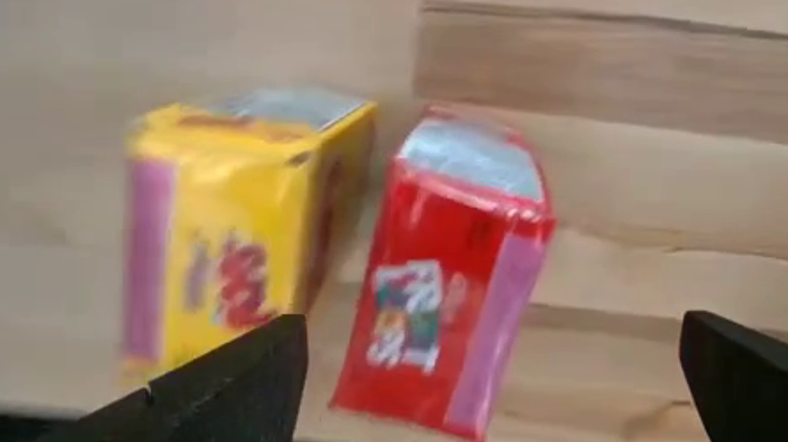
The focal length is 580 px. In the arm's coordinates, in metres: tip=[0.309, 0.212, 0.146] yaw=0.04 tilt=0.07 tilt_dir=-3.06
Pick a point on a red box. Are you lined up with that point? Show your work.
Red box: at (439, 276)
Spot straight below the gripper: (497, 271)
Error right in the picture: about -0.014 m
Error up in the picture: about 0.000 m
Picture right, in the arm's axes = (cos(yaw), sin(yaw)) = (cos(0.04), sin(0.04)) = (0.999, 0.040)
Picture up, in the arm's axes = (-sin(yaw), cos(yaw)) = (-0.040, 0.999)
Move = error right * picture right + error up * picture up = -0.014 * (0.999, 0.040) + 0.000 * (-0.040, 0.999) = (-0.014, -0.001) m
Goal = tip + move = (0.309, 0.212) + (-0.014, -0.001) = (0.295, 0.211) m
Length of the move = sqrt((-0.014)^2 + (-0.001)^2) = 0.014 m
Lined up (within 0.02 m)? 0.014 < 0.02, so yes
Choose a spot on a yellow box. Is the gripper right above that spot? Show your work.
Yellow box: at (231, 229)
Spot straight below the gripper: (497, 271)
Error right in the picture: about -0.062 m
Error up in the picture: about 0.010 m
Picture right, in the arm's axes = (cos(yaw), sin(yaw)) = (cos(0.04), sin(0.04)) = (0.999, 0.040)
Picture up, in the arm's axes = (-sin(yaw), cos(yaw)) = (-0.040, 0.999)
Move = error right * picture right + error up * picture up = -0.062 * (0.999, 0.040) + 0.010 * (-0.040, 0.999) = (-0.062, 0.008) m
Goal = tip + move = (0.309, 0.212) + (-0.062, 0.008) = (0.247, 0.220) m
Length of the move = sqrt((-0.062)^2 + 0.008^2) = 0.063 m
Lined up (within 0.02 m)? 0.063 >= 0.02, so no
